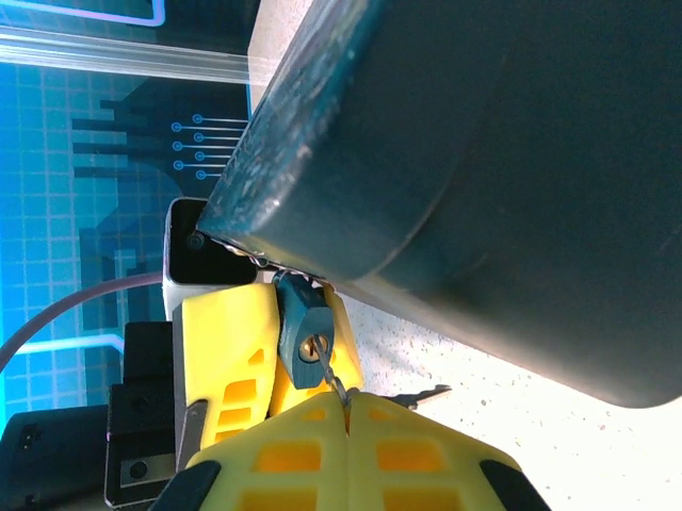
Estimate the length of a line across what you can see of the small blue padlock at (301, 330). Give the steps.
Physical size ≈ 1.5 cm
Opposite edges: (281, 332), (333, 328)
Apparent size = √((333 - 281)² + (332 - 328)²) = 52 px
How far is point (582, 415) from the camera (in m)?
0.149
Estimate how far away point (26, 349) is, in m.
0.663
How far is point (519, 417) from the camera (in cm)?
17.8
